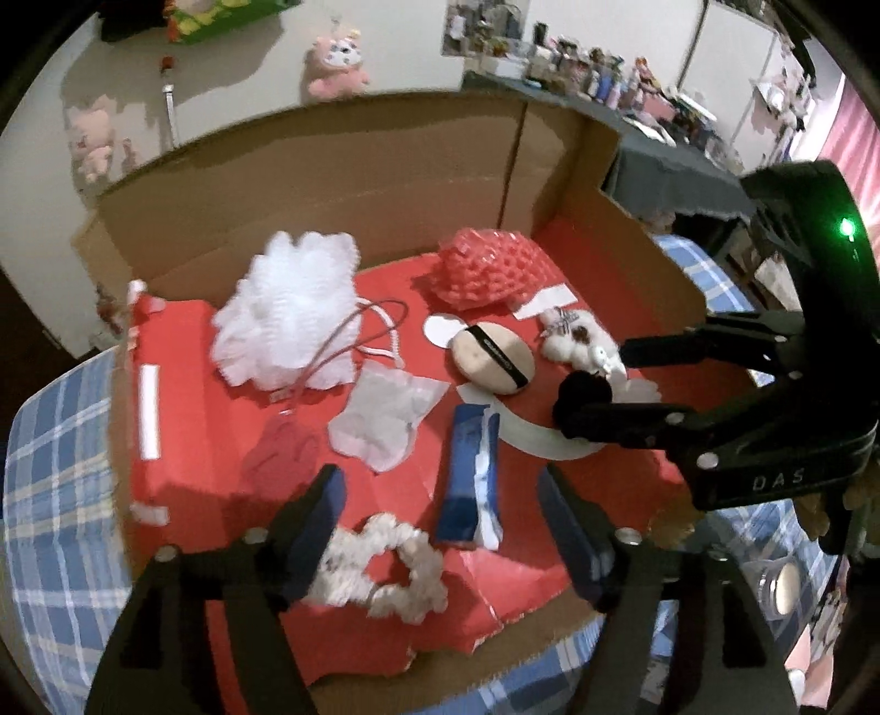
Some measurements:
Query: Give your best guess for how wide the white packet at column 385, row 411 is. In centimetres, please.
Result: around 4.4 cm
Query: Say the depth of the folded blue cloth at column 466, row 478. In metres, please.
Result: around 0.163 m
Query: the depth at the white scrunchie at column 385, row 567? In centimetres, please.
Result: around 15.2 cm
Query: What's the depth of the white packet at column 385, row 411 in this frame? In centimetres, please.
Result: around 18.1 cm
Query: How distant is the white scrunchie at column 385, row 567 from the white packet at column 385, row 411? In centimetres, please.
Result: around 8.4 cm
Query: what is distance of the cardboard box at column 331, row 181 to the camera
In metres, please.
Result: around 0.174 m
